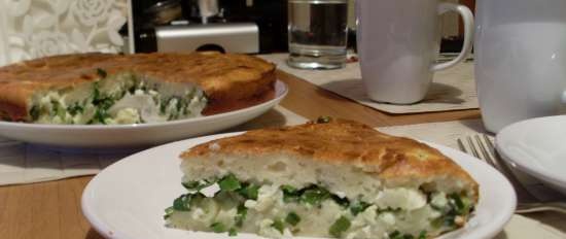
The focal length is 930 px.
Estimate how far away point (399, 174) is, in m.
0.398
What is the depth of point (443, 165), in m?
0.398
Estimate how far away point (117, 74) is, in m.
0.565
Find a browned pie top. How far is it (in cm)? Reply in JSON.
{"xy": [342, 149], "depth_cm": 41.2}
